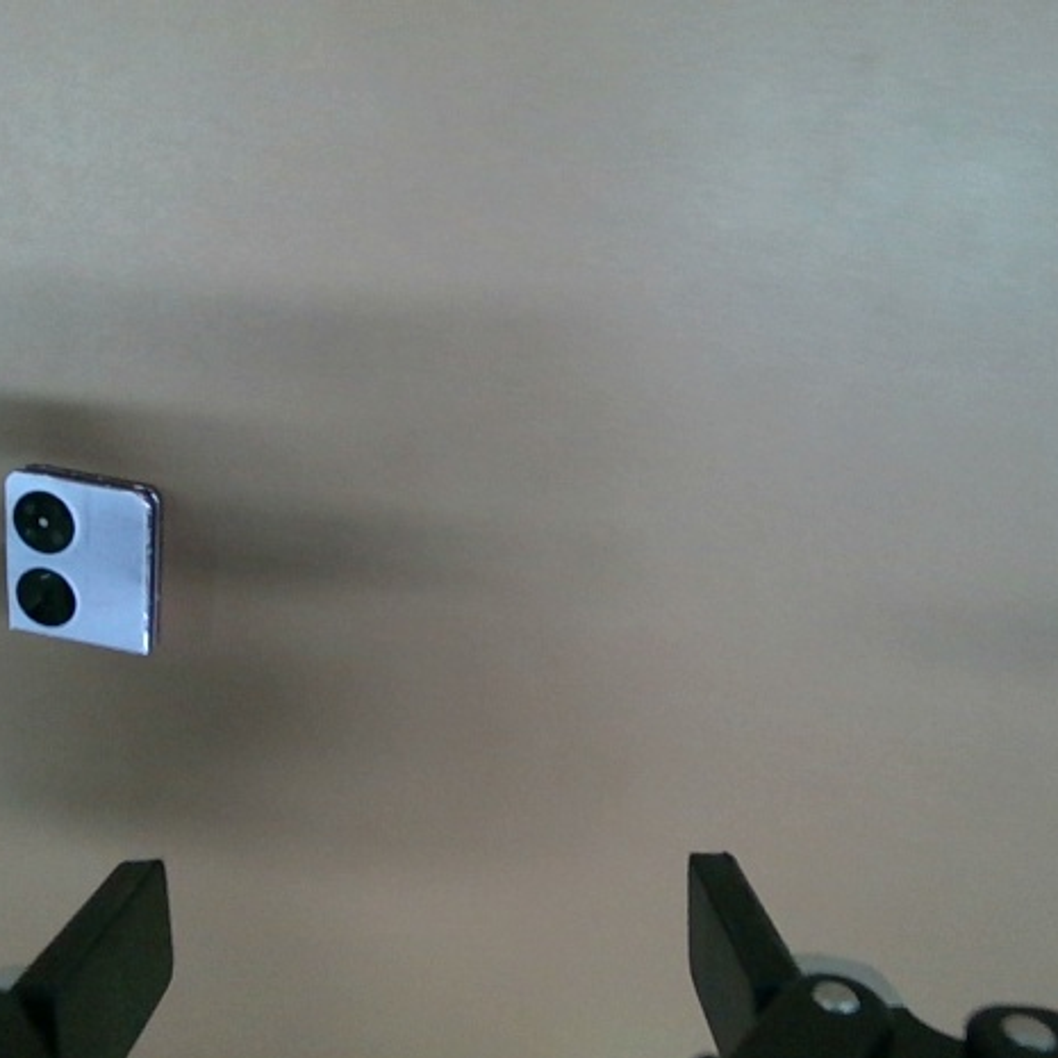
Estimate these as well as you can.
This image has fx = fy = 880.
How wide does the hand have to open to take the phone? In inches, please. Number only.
3.0

